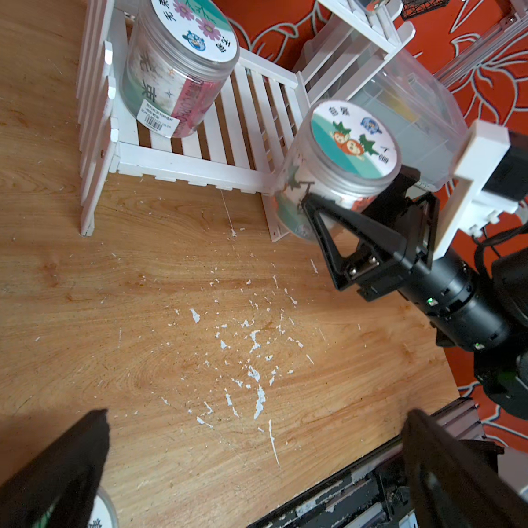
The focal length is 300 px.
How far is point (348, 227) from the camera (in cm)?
24.4
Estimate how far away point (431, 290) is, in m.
0.236
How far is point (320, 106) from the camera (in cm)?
26.5
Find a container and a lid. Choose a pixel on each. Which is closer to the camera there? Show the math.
Container: pixel (184, 45), depth ≈ 22.2 cm
Lid: pixel (354, 140), depth ≈ 25.6 cm
Depths: 22.2 < 25.6
Closer to the camera: container
